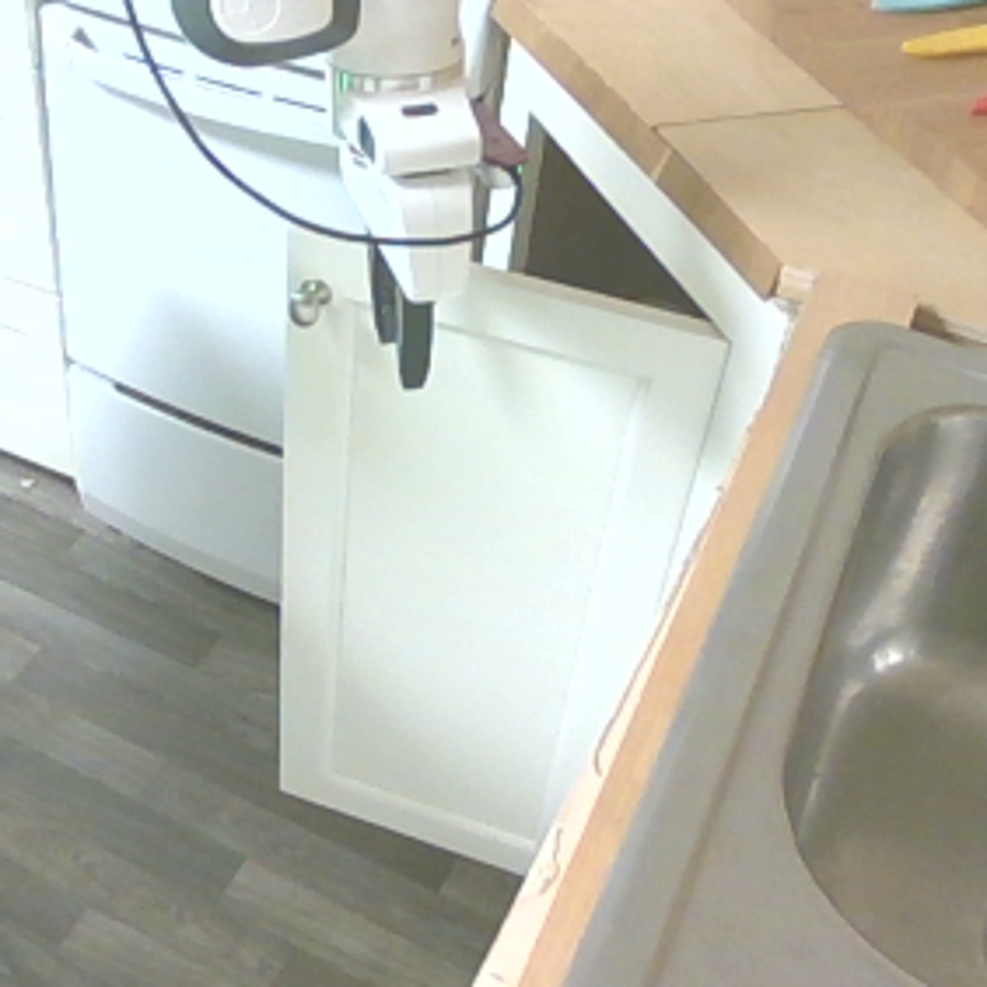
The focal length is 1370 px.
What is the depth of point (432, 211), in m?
0.808
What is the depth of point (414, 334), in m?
0.915
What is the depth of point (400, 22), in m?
0.806
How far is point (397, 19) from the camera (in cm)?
80.4
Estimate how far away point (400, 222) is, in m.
0.808
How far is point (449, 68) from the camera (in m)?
0.828
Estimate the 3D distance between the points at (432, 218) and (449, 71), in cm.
9.4
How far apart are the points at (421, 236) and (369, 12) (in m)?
0.133
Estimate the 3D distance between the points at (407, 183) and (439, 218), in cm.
2.8
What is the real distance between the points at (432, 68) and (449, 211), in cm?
9.1
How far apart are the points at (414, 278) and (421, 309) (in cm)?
8.2
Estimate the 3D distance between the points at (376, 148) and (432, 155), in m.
0.033
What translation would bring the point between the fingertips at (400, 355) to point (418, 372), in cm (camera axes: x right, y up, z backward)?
1.1, -1.2, 2.9
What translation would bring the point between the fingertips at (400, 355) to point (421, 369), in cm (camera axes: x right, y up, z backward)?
1.3, -1.0, 3.0
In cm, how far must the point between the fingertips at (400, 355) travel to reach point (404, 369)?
3.5
